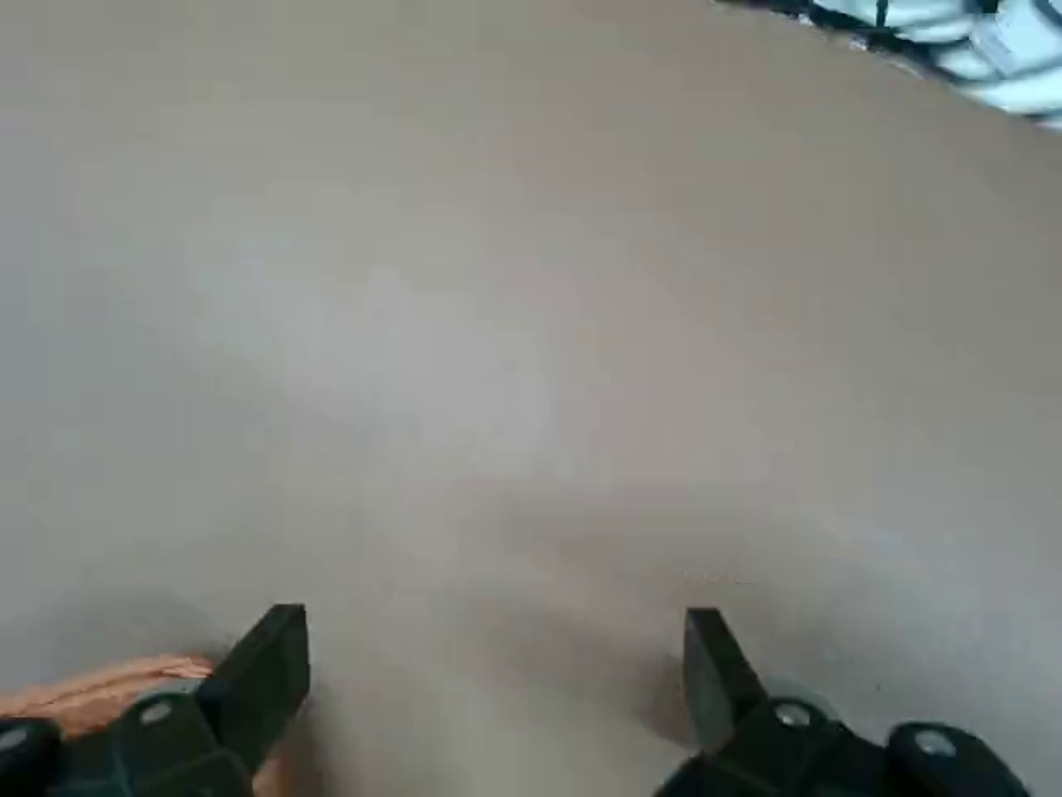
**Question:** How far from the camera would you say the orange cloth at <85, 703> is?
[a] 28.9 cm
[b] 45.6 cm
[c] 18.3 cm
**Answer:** a

